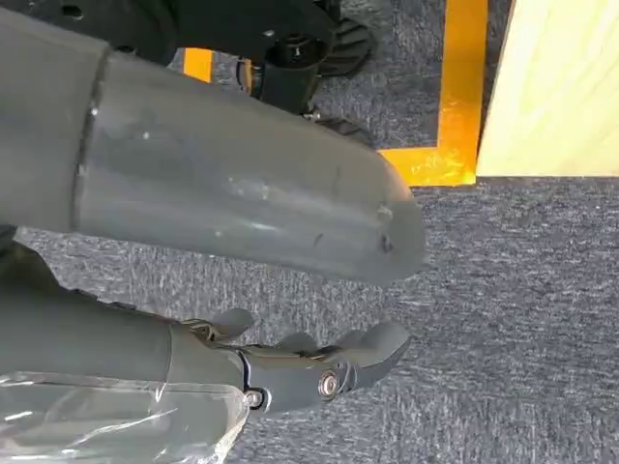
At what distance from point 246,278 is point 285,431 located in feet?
0.873

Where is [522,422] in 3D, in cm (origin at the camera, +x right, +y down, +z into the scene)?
(30.2, 27.2, 59.5)

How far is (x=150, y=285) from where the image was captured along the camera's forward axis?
0.810 m

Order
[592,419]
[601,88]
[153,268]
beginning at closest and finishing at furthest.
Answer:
[601,88]
[592,419]
[153,268]

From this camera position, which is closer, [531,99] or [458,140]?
[531,99]

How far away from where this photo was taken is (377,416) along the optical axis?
2.154 feet

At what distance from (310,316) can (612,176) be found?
487mm

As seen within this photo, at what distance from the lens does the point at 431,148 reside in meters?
0.669

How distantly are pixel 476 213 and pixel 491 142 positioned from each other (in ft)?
0.575

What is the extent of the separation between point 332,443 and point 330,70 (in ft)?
2.032

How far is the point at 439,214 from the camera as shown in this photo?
0.656 m

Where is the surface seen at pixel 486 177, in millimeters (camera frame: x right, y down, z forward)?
(267, -83, 641)

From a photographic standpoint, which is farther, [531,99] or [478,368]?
[478,368]

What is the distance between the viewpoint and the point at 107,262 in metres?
0.849

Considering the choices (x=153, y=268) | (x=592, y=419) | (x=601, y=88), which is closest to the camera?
(x=601, y=88)

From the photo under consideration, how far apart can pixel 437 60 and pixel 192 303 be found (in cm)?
59.9

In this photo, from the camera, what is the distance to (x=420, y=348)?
2.126ft

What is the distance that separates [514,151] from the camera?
50.8 centimetres

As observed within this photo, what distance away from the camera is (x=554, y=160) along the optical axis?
0.539 meters

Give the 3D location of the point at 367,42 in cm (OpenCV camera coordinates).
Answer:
(9.6, -31.9, 70.4)

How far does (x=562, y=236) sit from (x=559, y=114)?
0.274 metres

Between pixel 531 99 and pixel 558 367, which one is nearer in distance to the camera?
pixel 531 99

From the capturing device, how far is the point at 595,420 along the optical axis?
0.571 m
